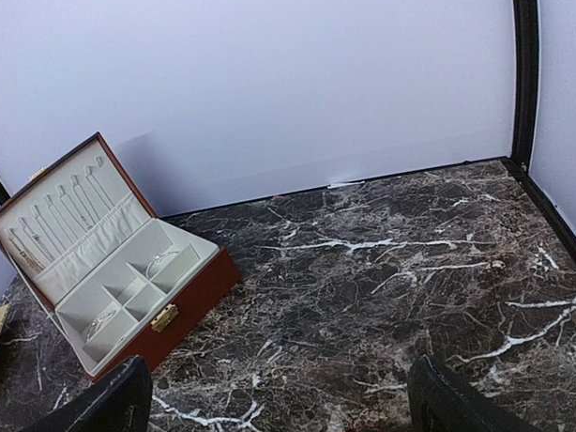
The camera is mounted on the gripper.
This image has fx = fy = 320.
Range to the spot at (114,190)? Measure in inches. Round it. approx. 18 in
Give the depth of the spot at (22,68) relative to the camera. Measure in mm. approx. 440 mm
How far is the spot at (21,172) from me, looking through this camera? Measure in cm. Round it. approx. 60 cm
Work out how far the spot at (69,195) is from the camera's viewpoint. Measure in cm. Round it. approx. 41 cm
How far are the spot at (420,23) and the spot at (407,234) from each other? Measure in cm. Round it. approx. 31 cm
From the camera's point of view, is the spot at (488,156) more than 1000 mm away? no
